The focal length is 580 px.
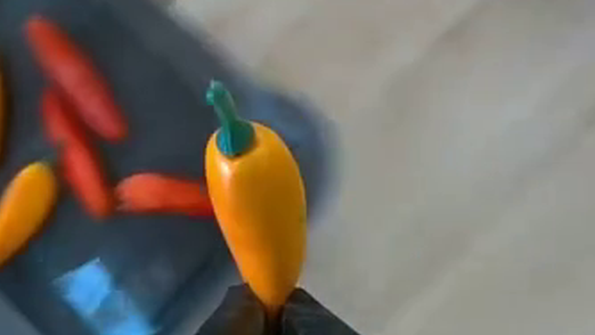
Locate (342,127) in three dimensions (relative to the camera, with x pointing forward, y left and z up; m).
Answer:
(0.246, -0.018, 0.016)

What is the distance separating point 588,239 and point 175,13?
19.4 cm

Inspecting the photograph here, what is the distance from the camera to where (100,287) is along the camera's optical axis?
22.9 cm

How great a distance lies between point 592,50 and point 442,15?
6.3 cm

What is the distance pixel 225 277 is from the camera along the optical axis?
232mm

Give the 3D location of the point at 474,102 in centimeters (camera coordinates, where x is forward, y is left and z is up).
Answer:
(25.2, -7.2, 2.6)

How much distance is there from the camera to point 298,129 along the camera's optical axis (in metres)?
0.24

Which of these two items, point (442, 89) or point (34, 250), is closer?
point (34, 250)

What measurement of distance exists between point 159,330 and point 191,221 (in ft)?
0.15

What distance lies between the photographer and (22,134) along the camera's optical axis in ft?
0.76

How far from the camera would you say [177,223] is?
23.2cm

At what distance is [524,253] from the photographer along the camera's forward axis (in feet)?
0.81

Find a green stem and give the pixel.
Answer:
(232, 132)

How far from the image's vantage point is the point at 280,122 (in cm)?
24.3

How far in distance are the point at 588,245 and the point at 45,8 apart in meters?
0.25

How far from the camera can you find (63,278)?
0.23m
